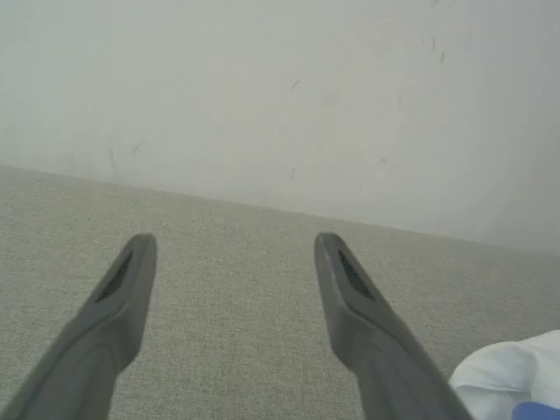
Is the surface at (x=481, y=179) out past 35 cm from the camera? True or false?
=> true
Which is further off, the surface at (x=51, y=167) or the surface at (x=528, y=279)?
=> the surface at (x=51, y=167)
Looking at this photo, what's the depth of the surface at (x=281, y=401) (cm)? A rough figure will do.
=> approximately 23 cm
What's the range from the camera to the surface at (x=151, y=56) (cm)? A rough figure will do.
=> approximately 50 cm
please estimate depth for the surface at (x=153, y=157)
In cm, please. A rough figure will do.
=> approximately 57 cm
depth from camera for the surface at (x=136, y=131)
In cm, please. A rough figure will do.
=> approximately 55 cm
